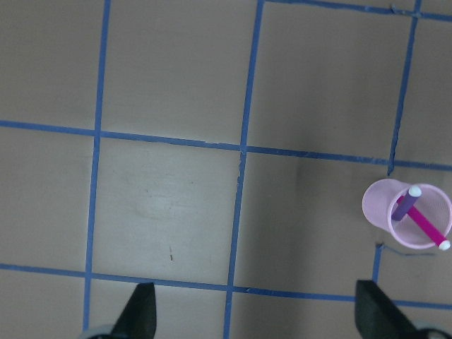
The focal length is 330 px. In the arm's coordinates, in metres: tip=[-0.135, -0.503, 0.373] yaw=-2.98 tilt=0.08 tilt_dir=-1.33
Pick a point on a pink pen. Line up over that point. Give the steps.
Pink pen: at (432, 232)
Spot straight below the gripper: (239, 197)
Error right in the image ≈ 0.258 m
Error up in the image ≈ -0.042 m
Image right, in the arm's axes = (cos(yaw), sin(yaw)) = (cos(-2.98), sin(-2.98)) = (-0.987, -0.161)
Image up, in the arm's axes = (-sin(yaw), cos(yaw)) = (0.161, -0.987)
Move = error right × image right + error up × image up = 0.258 × (-0.987, -0.161) + (-0.042) × (0.161, -0.987) = (-0.261, 0.000) m
New position = tip + move = (-0.135, -0.503) + (-0.261, 0.000) = (-0.396, -0.503) m
Length of the move = √((-0.261)² + 0.000²) = 0.261 m
Lined up to begin with (within 0.02 m)? 0.261 ≥ 0.02, so no
